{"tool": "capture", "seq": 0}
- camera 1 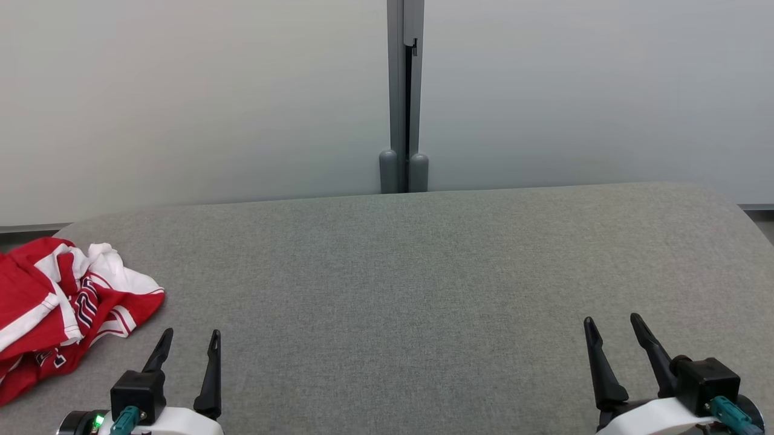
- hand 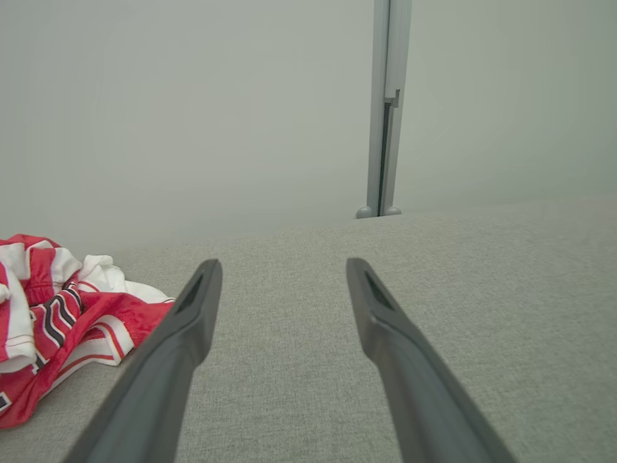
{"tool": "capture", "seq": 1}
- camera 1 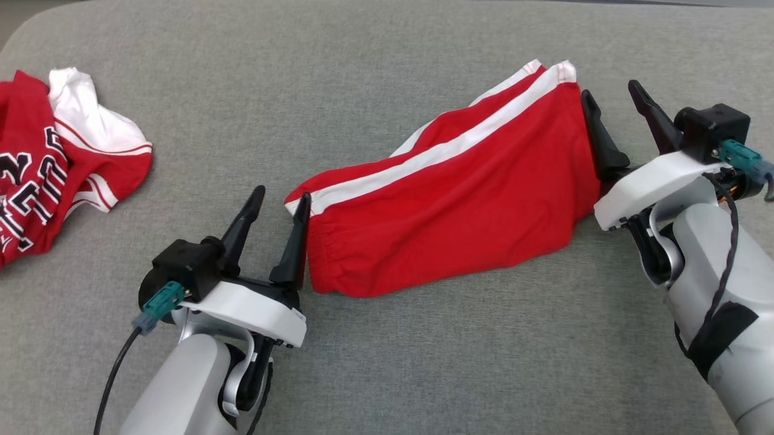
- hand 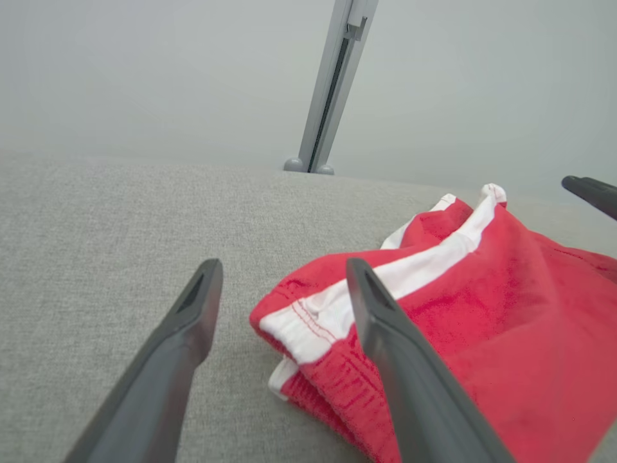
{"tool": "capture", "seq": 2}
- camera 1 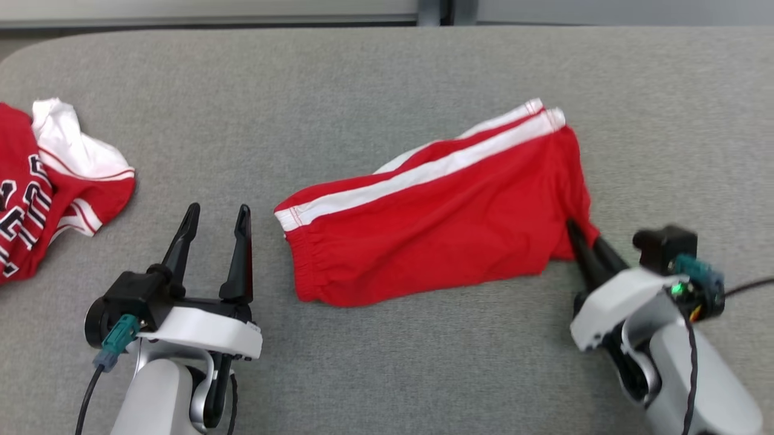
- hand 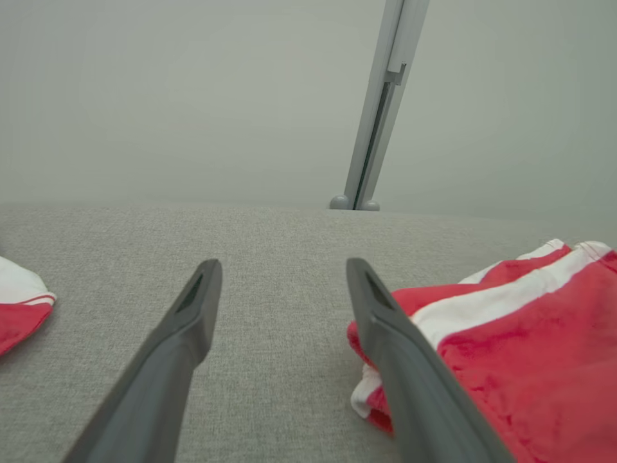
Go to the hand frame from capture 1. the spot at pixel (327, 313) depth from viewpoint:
12 centimetres
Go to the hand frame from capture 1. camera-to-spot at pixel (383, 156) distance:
69 centimetres
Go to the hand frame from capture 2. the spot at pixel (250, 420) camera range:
14 centimetres
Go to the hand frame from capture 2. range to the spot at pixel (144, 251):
25 centimetres
